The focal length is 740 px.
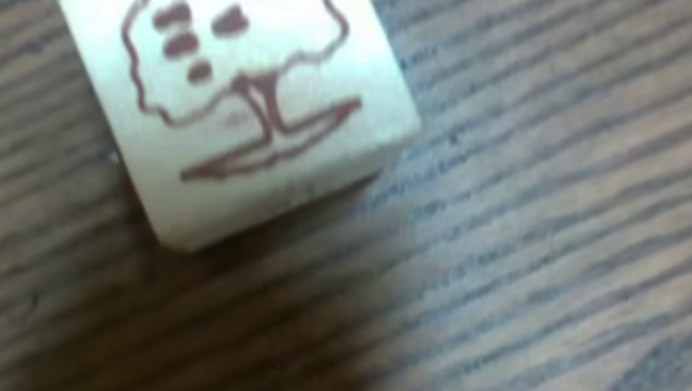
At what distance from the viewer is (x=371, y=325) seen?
10.5 cm

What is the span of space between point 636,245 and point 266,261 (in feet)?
0.17

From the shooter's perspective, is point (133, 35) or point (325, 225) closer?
point (133, 35)

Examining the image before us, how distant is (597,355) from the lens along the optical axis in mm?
107

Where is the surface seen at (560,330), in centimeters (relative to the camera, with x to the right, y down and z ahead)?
(3.0, 1.9, 10.7)

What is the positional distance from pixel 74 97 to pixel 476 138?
0.189 feet

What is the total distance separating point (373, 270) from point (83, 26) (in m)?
0.05

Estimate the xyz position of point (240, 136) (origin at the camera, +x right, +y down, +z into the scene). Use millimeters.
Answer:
(-11, -6, 76)

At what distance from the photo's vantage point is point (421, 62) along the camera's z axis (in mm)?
109

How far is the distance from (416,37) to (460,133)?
15 millimetres

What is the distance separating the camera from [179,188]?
0.246ft

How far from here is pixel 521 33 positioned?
0.11 metres

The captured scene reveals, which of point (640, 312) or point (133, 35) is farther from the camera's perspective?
point (640, 312)

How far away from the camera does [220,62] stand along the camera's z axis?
7.7 centimetres

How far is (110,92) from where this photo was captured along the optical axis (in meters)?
0.07

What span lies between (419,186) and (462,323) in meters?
0.02

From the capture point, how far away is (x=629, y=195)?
0.361ft

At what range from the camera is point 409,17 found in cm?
11.0

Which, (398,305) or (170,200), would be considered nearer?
(170,200)

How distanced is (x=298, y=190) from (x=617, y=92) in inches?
2.18

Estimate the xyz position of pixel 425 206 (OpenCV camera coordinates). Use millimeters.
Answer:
(11, 2, 107)
